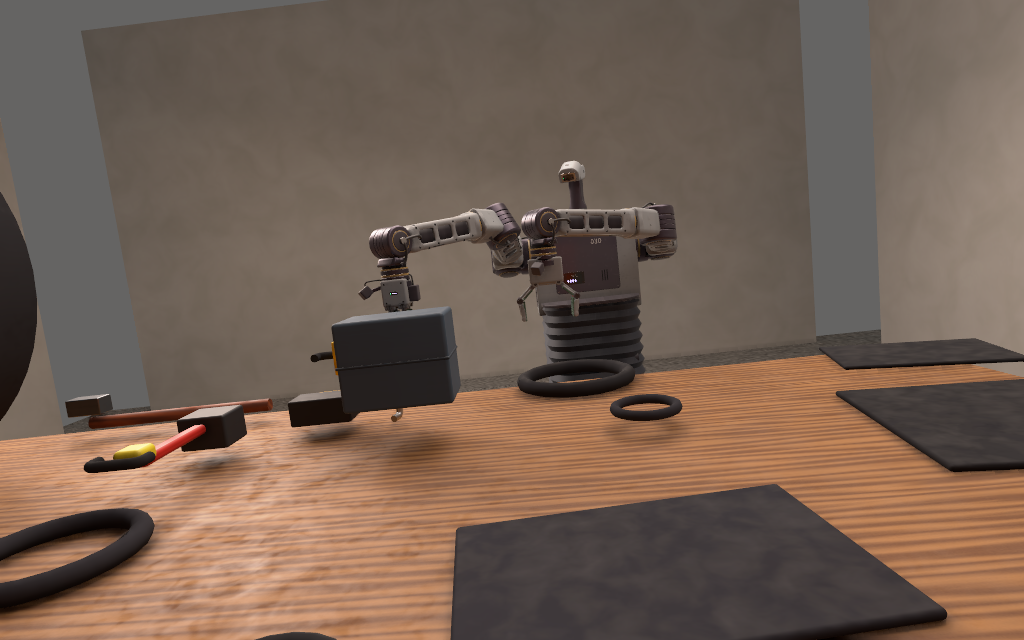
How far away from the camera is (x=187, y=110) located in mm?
5465

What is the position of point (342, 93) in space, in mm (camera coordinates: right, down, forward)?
(-1560, -2085, 5426)

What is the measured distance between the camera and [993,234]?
3.26 m

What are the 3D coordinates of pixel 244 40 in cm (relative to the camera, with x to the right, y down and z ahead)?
(-244.4, -255.4, 538.5)

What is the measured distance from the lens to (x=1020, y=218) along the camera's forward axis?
3.08m

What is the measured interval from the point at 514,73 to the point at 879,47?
2.86 meters

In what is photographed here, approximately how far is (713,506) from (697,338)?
509.9 centimetres

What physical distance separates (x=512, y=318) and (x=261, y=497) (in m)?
4.66

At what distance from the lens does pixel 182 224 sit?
220.02 inches

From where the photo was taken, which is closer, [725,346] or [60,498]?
[60,498]

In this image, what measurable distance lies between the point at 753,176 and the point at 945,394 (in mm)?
4791

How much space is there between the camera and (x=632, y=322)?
1.86 meters

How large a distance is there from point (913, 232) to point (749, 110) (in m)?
2.04

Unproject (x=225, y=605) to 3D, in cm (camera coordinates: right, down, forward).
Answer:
(-33.3, 33.2, 68.5)

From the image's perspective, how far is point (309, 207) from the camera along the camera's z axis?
18.214 feet

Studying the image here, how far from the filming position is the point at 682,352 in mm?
5658

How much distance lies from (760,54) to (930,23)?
188.7cm

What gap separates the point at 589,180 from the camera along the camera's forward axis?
5.48 meters

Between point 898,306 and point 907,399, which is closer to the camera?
point 907,399

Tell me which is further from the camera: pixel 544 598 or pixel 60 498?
pixel 60 498

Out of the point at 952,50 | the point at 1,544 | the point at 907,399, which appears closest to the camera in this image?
the point at 1,544

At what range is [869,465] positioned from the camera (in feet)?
2.86

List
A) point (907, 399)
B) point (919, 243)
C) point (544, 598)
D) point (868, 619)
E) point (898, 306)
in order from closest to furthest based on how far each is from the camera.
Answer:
point (868, 619) < point (544, 598) < point (907, 399) < point (919, 243) < point (898, 306)
